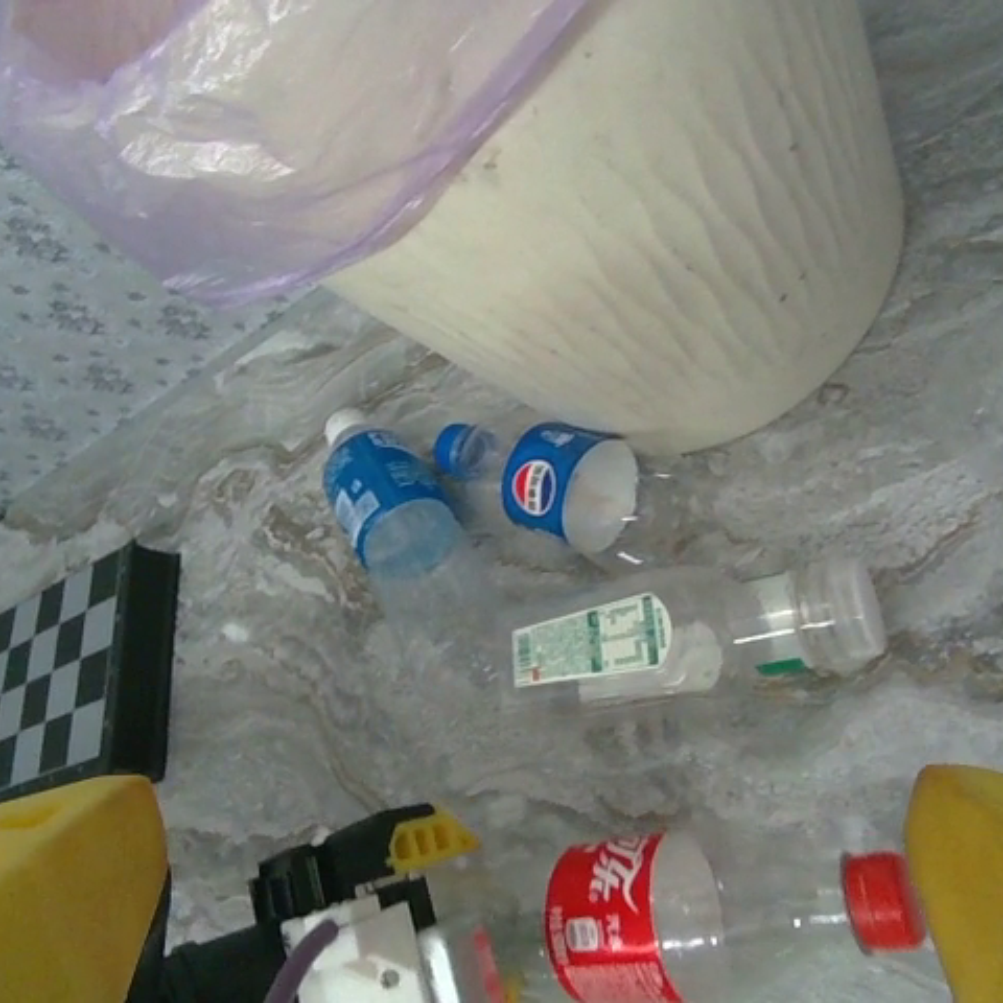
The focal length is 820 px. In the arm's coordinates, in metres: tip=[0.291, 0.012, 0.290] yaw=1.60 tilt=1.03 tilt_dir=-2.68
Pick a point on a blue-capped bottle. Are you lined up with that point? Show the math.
Blue-capped bottle: at (554, 479)
Spot straight below the gripper: (964, 861)
Gap right in the picture ≈ -0.129 m
Gap up in the picture ≈ 0.169 m
Picture right, in the arm's axes = (cos(yaw), sin(yaw)) = (cos(1.60), sin(1.60)) = (-0.029, 1.000)
Picture up, in the arm's axes = (-sin(yaw), cos(yaw)) = (-1.000, -0.029)
Move = gap right × picture right + gap up × picture up = -0.129 × (-0.029, 1.000) + 0.169 × (-1.000, -0.029) = (-0.165, -0.134) m
Target = tip + move = (0.291, 0.012) + (-0.165, -0.134) = (0.126, -0.122) m
Length of the move = √((-0.165)² + (-0.134)²) = 0.213 m
Lined up (within 0.02 m)? 0.213 ≥ 0.02, so no
